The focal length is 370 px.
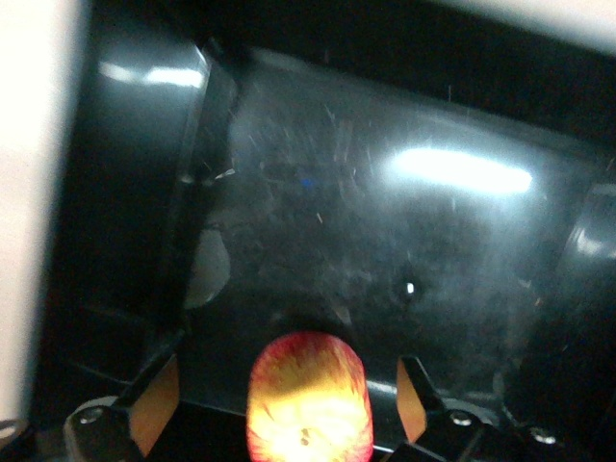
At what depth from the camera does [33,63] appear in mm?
214

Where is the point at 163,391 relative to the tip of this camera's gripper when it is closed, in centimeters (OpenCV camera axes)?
(-4.4, -0.5, -2.9)

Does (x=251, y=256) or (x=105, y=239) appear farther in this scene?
(x=251, y=256)

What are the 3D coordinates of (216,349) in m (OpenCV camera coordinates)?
(-0.061, 0.074, 0.240)

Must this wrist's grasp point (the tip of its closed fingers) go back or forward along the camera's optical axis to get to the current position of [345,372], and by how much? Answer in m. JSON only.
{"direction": "forward", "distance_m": 0.025}

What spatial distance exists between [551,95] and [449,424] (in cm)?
14.2

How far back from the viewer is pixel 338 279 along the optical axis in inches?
9.08

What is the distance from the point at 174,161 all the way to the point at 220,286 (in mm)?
80

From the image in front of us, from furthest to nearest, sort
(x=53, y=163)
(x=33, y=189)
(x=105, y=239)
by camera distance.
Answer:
(x=33, y=189) > (x=105, y=239) > (x=53, y=163)

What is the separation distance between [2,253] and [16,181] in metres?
0.048

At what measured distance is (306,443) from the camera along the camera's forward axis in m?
0.172

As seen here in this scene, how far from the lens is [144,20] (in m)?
0.145

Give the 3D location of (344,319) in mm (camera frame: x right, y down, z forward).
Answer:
(21, 53, 235)

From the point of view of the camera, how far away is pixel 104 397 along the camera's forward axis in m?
0.189

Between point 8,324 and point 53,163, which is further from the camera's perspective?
point 8,324

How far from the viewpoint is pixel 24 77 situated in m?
0.215

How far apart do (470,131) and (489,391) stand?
0.544 feet

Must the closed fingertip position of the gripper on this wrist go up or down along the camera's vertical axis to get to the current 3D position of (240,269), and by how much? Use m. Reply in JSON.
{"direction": "up", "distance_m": 0.041}

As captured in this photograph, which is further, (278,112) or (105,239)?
(278,112)

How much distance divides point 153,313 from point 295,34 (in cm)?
17.9

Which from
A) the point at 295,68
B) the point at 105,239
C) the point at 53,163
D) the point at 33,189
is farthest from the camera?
the point at 33,189

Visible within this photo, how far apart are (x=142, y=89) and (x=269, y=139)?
77 millimetres

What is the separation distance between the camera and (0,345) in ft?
0.803

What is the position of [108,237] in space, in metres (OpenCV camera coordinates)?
(-0.089, 0.001, 0.163)

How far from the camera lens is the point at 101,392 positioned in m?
0.189

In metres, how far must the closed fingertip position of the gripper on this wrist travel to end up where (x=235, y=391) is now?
0.099

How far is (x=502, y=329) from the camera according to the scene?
0.234 metres
